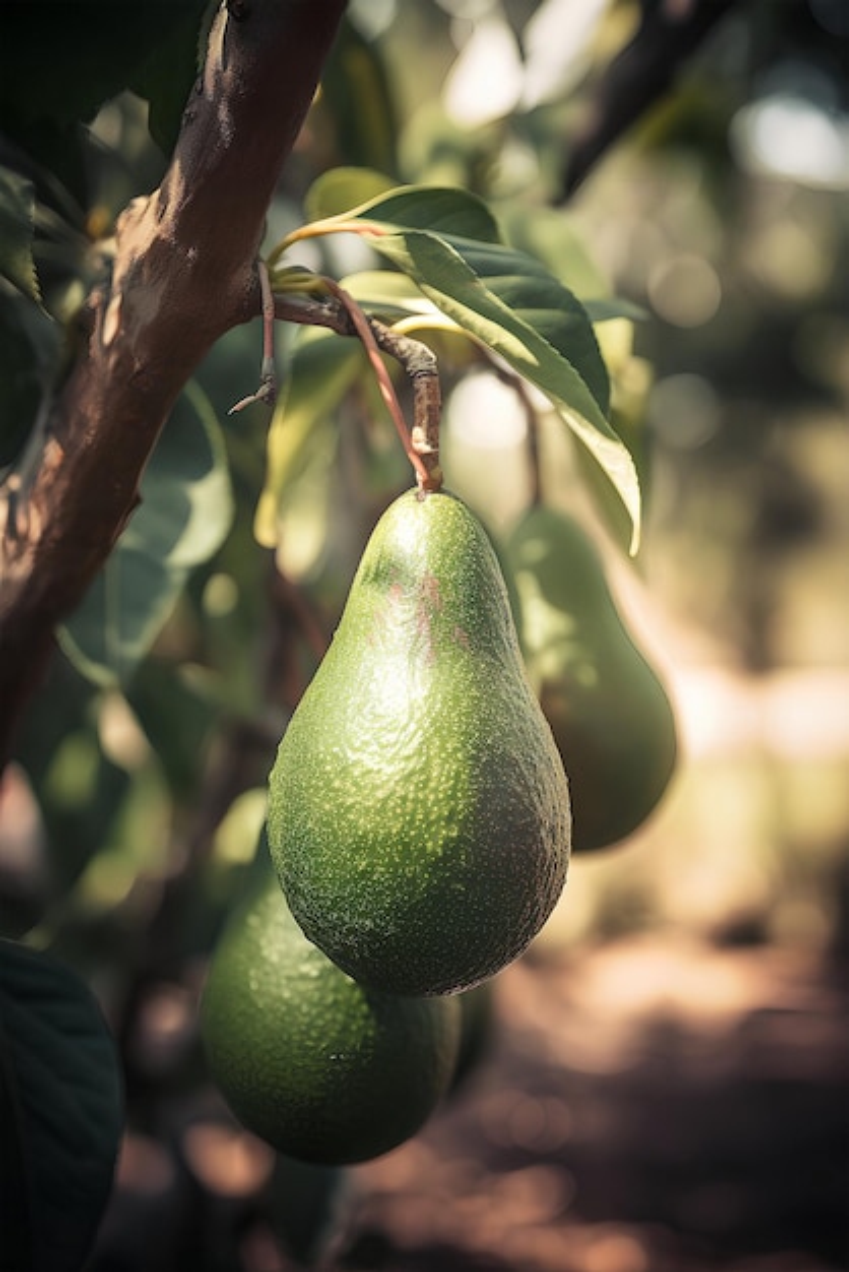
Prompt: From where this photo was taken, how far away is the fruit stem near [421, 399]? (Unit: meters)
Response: That's 0.46 meters.

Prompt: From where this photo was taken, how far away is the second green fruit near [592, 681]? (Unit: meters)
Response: That's 0.64 meters.

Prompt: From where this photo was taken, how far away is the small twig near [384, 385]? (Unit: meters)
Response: That's 0.47 meters.

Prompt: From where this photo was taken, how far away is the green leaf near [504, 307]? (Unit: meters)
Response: That's 0.47 meters.

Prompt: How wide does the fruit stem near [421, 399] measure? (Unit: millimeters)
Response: Somewhere near 7 millimeters.

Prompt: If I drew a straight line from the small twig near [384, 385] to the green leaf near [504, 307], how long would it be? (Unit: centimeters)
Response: It comes to 3 centimeters.

